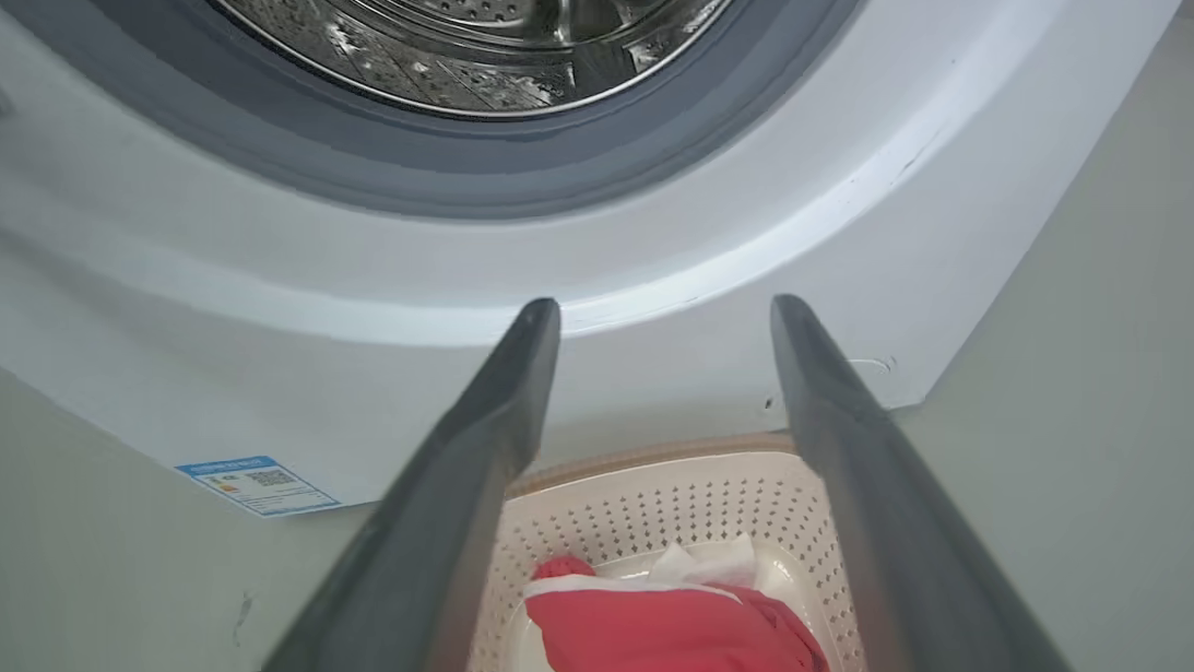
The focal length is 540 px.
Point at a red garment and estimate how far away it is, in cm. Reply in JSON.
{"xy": [663, 637], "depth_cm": 33.7}
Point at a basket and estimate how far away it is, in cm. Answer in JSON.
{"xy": [697, 493], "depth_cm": 40.2}
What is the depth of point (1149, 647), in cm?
40.0
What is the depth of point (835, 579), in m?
0.394
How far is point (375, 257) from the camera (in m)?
0.289
